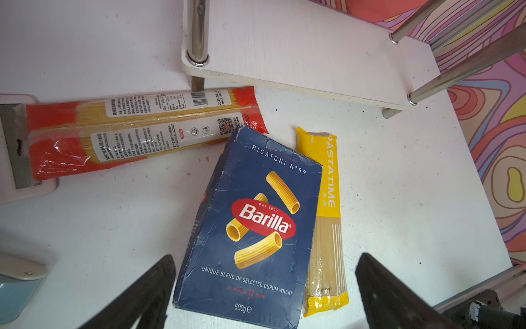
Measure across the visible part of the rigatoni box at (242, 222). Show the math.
Physical span ≈ 14.6 cm
Edge pixels: (197, 213), (312, 238)
Apparent span = √((312 − 197)² + (238 − 213)²) = 118 px
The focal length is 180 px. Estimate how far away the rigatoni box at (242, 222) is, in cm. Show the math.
Distance = focal length × physical span / apparent span = 180 × 14.6 / 118 = 22.3 cm
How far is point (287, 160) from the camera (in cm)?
26.0
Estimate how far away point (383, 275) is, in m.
0.077
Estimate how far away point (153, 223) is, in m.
0.242
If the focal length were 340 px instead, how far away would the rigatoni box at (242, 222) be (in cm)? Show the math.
Distance = focal length × physical span / apparent span = 340 × 14.6 / 118 = 42.1 cm
